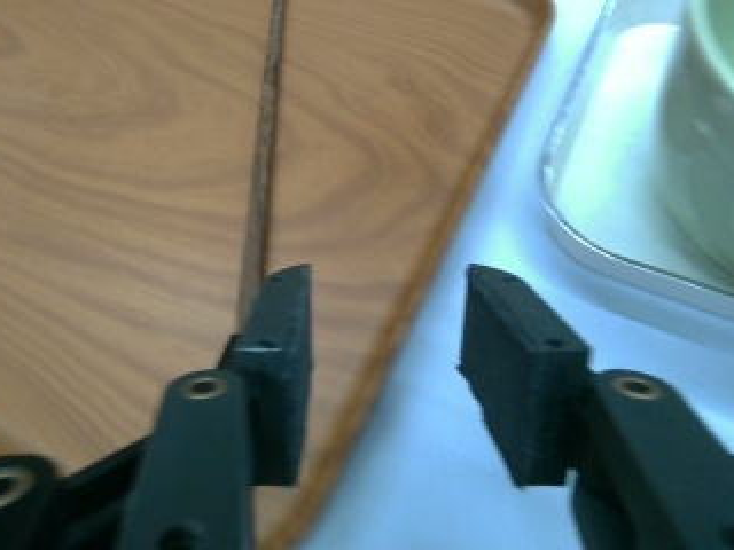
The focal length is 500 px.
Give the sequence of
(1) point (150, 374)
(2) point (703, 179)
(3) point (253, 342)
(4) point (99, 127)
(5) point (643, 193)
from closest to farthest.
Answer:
(3) point (253, 342)
(2) point (703, 179)
(1) point (150, 374)
(5) point (643, 193)
(4) point (99, 127)

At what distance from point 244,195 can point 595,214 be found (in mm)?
122

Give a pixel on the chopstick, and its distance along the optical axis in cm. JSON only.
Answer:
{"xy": [264, 173], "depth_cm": 18.2}

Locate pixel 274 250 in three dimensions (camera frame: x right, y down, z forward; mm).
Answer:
(-31, -8, 166)

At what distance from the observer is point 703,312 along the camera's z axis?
0.503 ft

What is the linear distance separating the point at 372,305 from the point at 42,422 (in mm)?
103

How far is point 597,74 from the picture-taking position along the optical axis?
0.204 meters

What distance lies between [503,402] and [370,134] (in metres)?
0.132

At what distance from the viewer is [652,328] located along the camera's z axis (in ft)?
0.496

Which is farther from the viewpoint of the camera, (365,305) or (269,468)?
(365,305)

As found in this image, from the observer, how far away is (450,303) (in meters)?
0.157

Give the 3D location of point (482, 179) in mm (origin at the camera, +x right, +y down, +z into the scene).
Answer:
(41, -34, 181)

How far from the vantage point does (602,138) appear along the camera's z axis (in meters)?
0.189

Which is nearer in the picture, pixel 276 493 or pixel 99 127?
pixel 276 493

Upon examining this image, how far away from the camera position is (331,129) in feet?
0.631

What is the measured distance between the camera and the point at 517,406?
0.078m

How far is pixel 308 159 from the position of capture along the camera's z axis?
18.5cm

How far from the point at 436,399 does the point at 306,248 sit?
0.064 metres
